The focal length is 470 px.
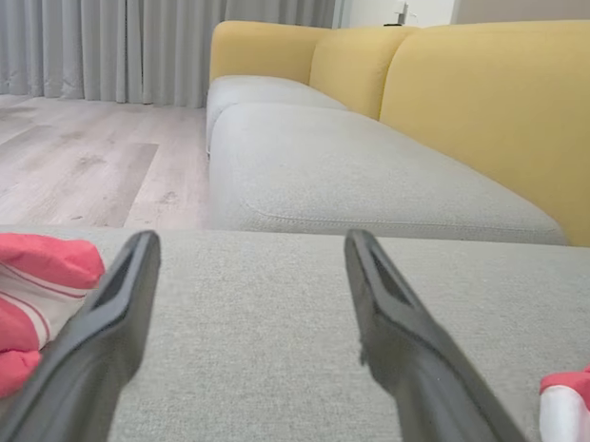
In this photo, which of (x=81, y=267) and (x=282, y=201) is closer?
(x=81, y=267)

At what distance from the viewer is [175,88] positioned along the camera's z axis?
3.660 metres

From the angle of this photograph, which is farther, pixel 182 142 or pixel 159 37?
pixel 159 37

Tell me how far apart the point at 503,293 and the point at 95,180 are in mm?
1675

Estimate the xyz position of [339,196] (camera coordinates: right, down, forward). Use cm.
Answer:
(6.9, -4.0, 74.4)

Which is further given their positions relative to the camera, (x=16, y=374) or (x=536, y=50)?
(x=536, y=50)

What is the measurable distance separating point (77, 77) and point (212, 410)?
12.542 feet

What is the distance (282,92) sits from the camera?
6.666ft

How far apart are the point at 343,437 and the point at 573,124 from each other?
822 mm

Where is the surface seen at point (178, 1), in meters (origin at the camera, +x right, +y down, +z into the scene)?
(-0.889, -1.687, 3.442)

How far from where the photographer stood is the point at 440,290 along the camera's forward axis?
0.415m

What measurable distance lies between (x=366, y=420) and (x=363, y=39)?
6.505 ft

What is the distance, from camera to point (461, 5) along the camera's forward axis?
185.4 centimetres

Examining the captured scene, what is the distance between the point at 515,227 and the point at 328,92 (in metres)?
1.782

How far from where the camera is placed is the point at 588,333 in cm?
37.7

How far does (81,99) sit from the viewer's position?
3551 mm

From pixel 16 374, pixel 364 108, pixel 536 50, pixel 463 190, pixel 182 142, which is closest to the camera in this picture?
pixel 16 374

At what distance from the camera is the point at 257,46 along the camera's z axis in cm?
283.3

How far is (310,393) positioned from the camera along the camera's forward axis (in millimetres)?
278

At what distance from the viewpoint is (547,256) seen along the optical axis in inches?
21.19

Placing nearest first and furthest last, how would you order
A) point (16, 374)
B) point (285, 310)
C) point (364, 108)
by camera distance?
1. point (16, 374)
2. point (285, 310)
3. point (364, 108)

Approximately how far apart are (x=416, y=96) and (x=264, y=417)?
54.66 inches

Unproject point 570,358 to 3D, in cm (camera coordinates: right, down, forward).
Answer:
(19.2, 9.7, 34.1)
